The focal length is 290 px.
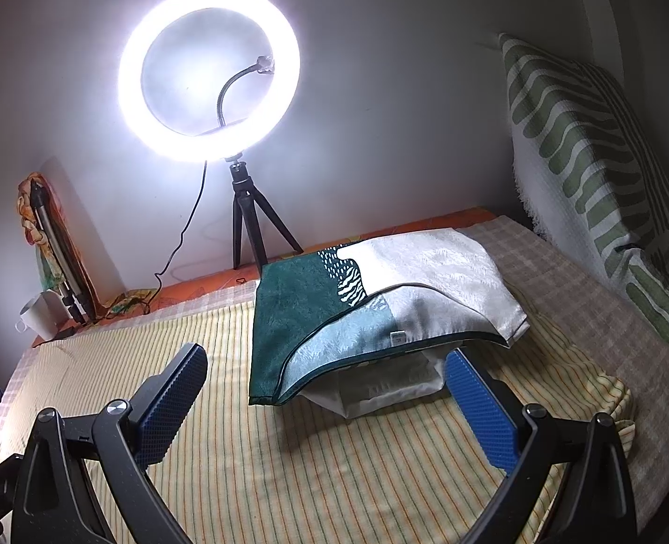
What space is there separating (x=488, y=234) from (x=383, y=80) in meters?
0.344

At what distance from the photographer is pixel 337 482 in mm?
217

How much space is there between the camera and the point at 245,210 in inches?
16.39

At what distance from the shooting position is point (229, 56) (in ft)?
1.070

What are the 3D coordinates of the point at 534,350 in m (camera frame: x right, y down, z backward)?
(0.226, 0.089, -0.261)

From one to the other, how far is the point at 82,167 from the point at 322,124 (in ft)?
1.481

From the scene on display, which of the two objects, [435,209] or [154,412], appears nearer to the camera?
[154,412]

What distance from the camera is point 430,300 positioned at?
276mm

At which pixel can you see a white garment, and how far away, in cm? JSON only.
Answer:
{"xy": [379, 392], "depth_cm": 26.1}

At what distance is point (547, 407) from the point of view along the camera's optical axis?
196mm

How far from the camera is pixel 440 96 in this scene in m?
0.465

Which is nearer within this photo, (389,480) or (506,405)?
(506,405)

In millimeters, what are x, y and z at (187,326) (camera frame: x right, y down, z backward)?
(-231, 87, -408)

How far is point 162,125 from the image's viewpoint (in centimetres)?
31.7

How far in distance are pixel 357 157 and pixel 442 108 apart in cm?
21.1

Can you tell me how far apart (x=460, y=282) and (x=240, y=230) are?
13.89 inches

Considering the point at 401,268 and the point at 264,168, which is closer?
the point at 401,268

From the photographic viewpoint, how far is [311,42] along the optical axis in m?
0.364
